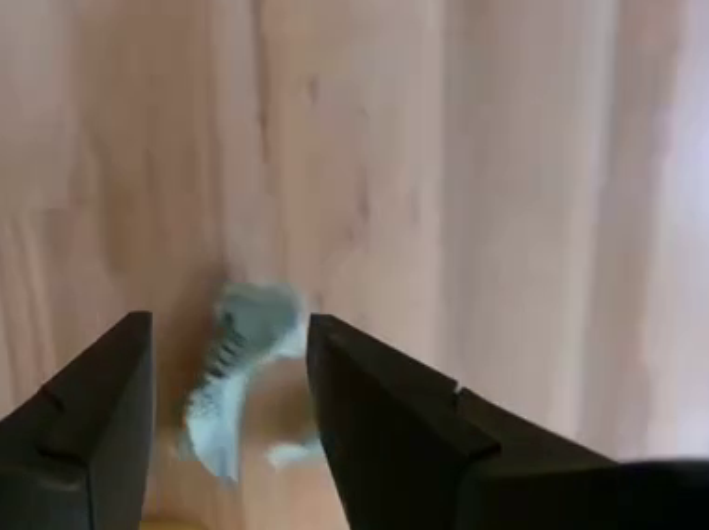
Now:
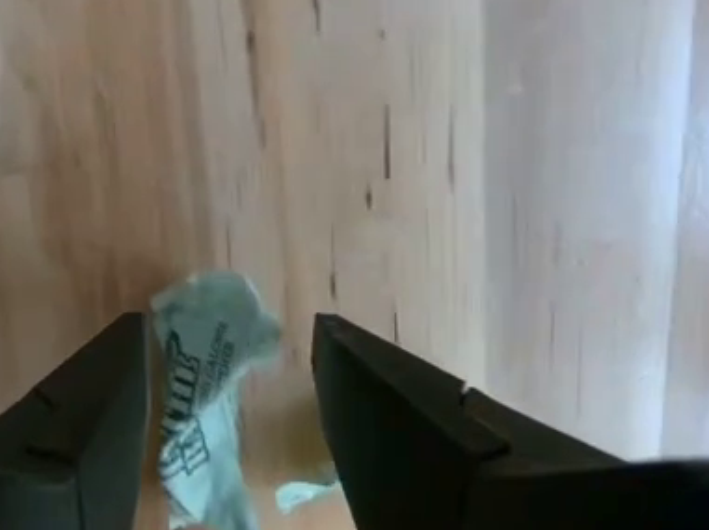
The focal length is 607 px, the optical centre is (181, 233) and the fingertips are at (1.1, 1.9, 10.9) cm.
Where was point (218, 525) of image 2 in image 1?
[224, 469]
